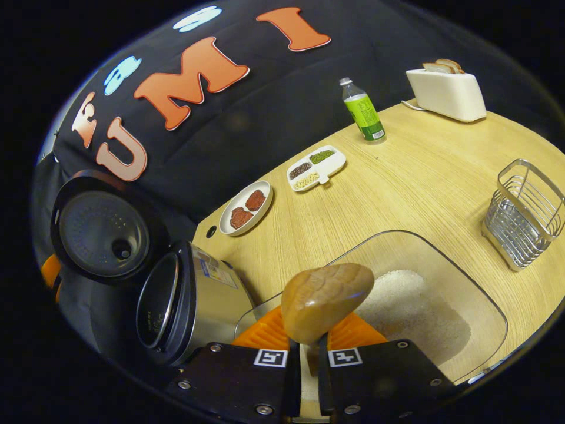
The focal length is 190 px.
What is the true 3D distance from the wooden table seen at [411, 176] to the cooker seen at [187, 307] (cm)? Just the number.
42.5
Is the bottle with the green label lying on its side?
No, it's upright
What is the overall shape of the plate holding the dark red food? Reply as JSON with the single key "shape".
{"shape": "oval"}
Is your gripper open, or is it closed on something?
Closed on something
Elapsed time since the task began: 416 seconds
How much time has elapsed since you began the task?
416 seconds have elapsed since I began the task.
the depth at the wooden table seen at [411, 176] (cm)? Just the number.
29.2
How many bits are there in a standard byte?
Eight bits
